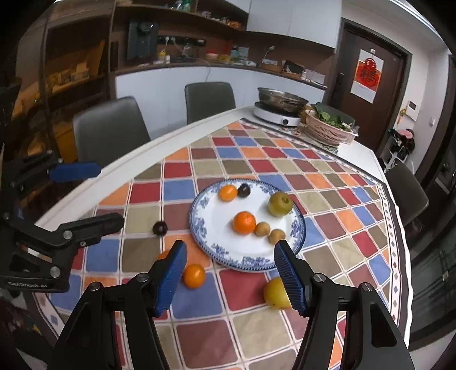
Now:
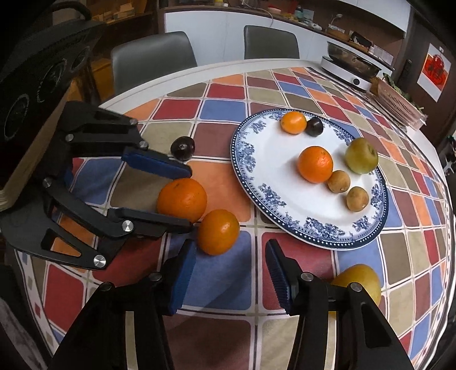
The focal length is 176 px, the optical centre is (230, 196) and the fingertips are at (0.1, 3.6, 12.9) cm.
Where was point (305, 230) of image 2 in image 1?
[242, 265]
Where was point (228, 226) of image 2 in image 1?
[199, 271]
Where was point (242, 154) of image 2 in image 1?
[197, 226]
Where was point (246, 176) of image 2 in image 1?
[202, 241]
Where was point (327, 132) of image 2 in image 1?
[255, 190]
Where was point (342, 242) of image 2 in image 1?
[268, 266]
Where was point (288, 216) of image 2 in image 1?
[231, 259]
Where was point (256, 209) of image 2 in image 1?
[212, 259]
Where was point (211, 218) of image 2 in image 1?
[188, 269]
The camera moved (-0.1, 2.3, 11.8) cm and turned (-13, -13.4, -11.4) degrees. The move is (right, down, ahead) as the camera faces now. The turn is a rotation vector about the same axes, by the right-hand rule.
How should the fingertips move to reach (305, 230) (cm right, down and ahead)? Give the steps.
Same point in image 1: (242, 265)
Lens distortion: too large to triangulate
Depth by eye ≈ 13.7 cm
Right of the camera ≈ 6.3 cm
Down from the camera ≈ 2.9 cm
Offset = (right, down, depth) − fingertips = (6.3, 2.9, 13.7) − (0.1, 3.6, 12.9) = (6.2, -0.7, 0.8) cm
Would the fingertips close on that exact spot? no
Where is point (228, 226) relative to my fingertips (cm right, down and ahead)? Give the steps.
Same point in image 1: (199, 271)
Lens distortion: small
Without the rotation = (199, 271) rotated by (13, 13.4, 11.4) degrees = (232, 223)
Shift in x = 232 − 228 = 4 px, too small to triangulate
Depth by eye ≈ 12.2 cm
Right of the camera = (x − centre x) × depth / focal length = (228 − 230) × 12.2 / 176 = -0.1 cm
Down from the camera = (y − centre y) × depth / focal length = (226 − 196) × 12.2 / 176 = 2.1 cm
Offset = (right, down, depth) − fingertips = (-0.1, 2.1, 12.2) − (0.1, 3.6, 12.9) = (-0.2, -1.5, -0.7) cm
Would the fingertips close on that exact spot? maybe
